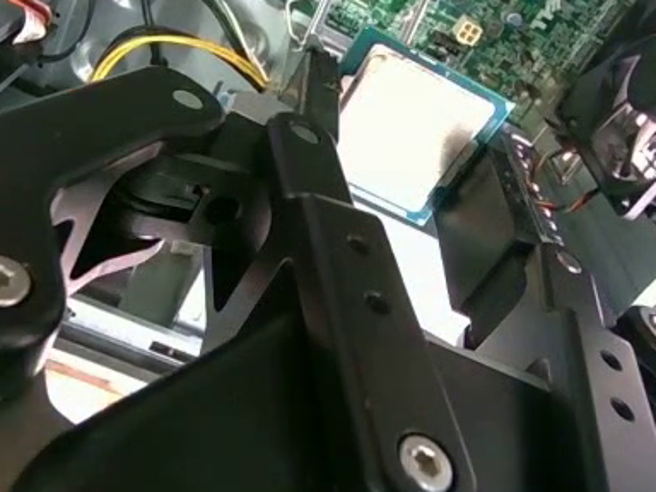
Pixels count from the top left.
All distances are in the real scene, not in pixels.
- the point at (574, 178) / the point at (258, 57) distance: 17 cm
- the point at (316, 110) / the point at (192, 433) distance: 8 cm
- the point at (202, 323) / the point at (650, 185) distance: 17 cm
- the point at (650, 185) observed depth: 22 cm
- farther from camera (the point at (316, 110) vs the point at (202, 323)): The point at (202, 323)
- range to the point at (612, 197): 24 cm
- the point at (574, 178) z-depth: 33 cm
